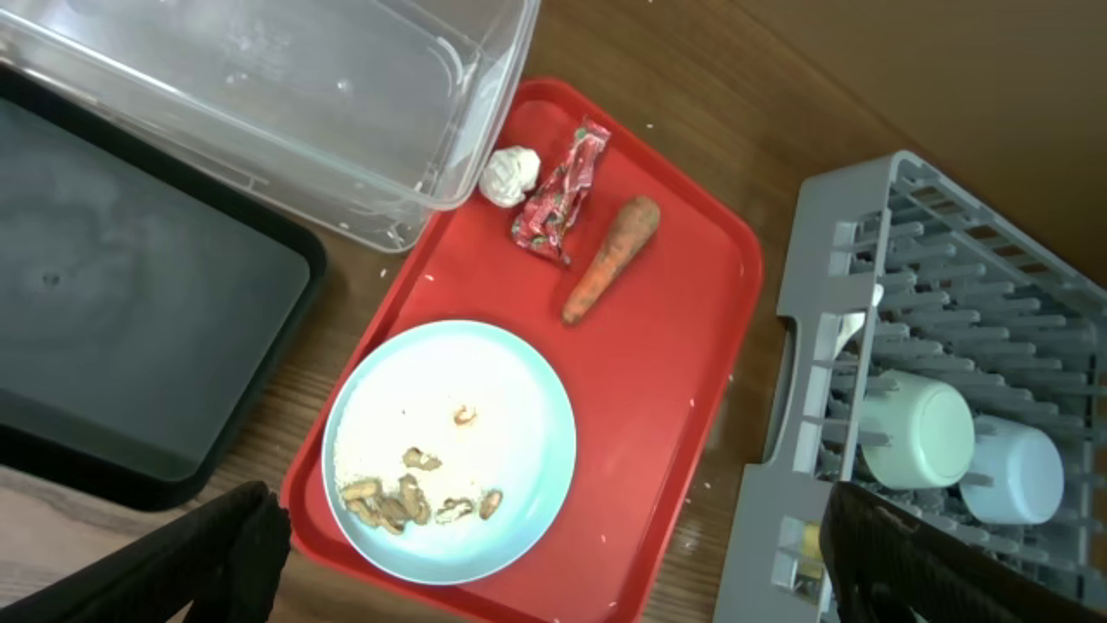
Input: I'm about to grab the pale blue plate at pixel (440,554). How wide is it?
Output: 183 mm or so.
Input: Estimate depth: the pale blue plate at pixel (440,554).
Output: I'd say 398 mm.
